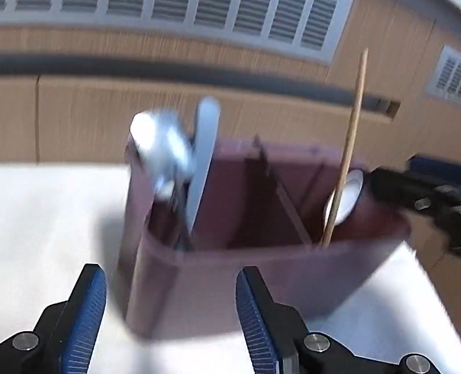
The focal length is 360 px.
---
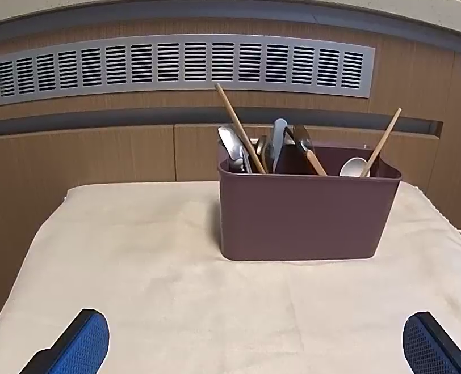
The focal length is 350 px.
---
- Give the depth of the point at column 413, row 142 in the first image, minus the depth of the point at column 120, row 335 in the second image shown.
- 23.8 centimeters
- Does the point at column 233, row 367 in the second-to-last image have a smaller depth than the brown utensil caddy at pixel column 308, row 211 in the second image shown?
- yes
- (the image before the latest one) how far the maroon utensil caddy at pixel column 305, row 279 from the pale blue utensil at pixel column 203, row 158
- 9.4 centimeters
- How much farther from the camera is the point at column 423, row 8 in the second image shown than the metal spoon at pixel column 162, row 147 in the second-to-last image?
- 20.6 centimeters
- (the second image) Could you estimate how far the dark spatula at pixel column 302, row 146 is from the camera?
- 35.6 centimeters
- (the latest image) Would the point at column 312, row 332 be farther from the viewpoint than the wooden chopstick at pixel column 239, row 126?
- no
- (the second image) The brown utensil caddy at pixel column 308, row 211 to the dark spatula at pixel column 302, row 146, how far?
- 6.9 centimeters
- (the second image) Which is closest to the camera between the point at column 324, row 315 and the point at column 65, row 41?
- the point at column 324, row 315
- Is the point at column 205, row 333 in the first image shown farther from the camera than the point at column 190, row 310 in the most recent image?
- no
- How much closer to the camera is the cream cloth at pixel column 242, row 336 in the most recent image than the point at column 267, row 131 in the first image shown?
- 11.7 centimeters
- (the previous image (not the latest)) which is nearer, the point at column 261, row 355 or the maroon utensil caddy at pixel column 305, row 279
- the point at column 261, row 355
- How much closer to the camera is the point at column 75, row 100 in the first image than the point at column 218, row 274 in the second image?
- 5.6 centimeters
